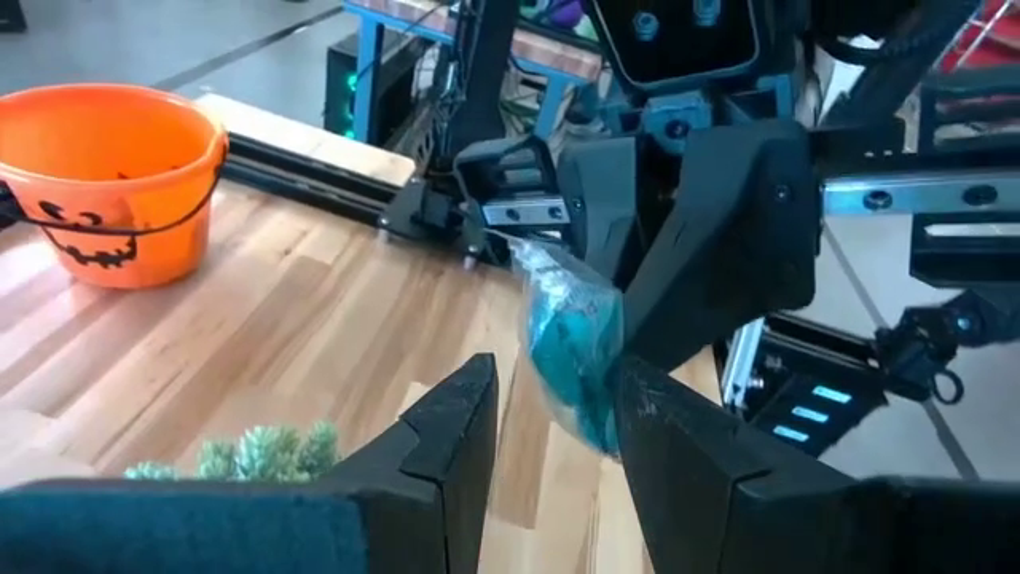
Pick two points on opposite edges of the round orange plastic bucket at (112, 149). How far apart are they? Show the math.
Real span ~ 18.2 cm
Edge pixels: (113, 85), (113, 286)
Apparent span = 286 - 85 = 201 px
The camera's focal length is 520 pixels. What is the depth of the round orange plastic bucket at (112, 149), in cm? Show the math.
Depth = focal length * real span / apparent span = 520 * 18.2 / 201 = 47.1 cm
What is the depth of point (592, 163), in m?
0.163
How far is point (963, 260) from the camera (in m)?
0.142
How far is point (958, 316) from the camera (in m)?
0.546
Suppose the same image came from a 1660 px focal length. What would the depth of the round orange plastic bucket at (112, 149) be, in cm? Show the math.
Depth = focal length * real span / apparent span = 1660 * 18.2 / 201 = 150.3 cm
